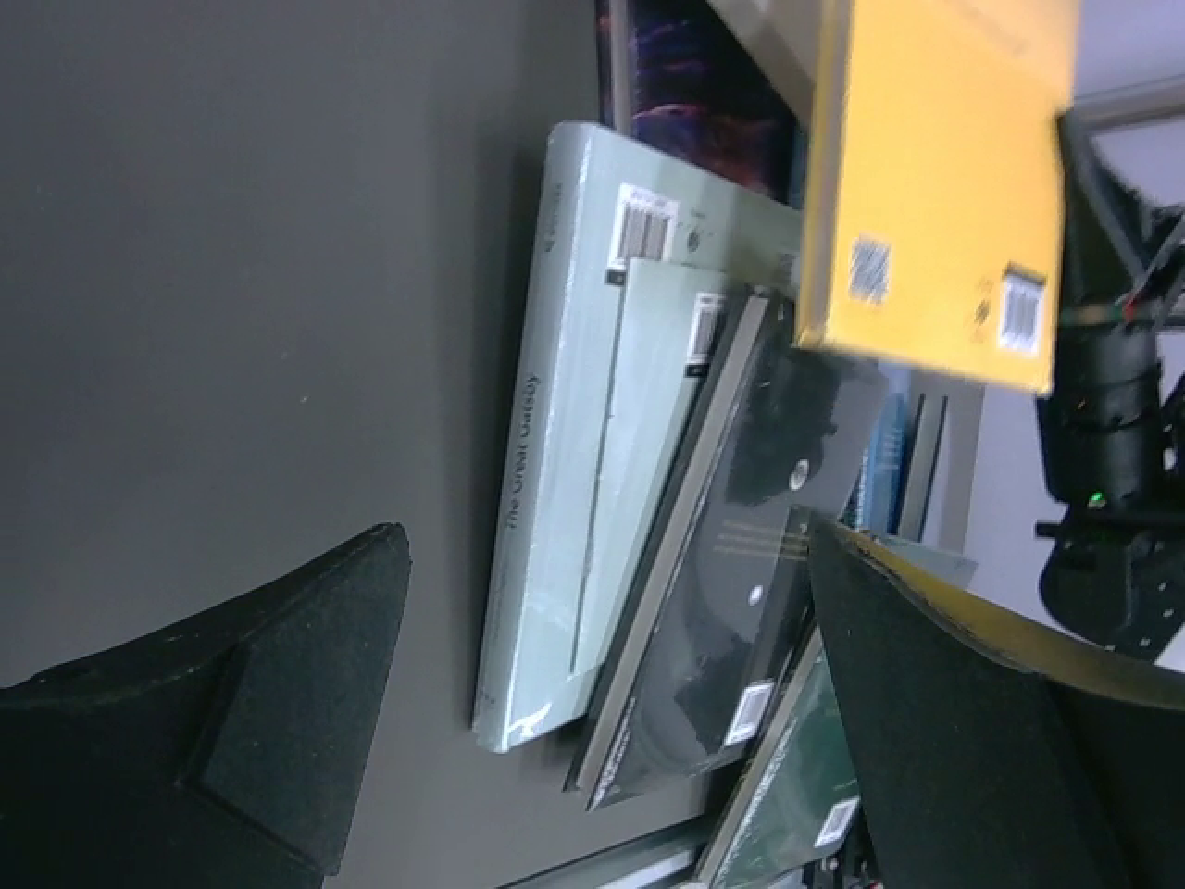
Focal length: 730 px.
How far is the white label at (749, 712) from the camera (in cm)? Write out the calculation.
Actual size ≈ 3.3 cm
Edge pixels: (738, 741), (762, 682)
Size in pixels = √((762 - 738)² + (741 - 682)²) = 64 px
Depth = focal length × actual size / size in pixels = 730 × 3.3 / 64 = 37.6 cm
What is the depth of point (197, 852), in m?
0.076
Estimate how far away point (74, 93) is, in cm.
16.6
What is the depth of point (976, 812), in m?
0.081
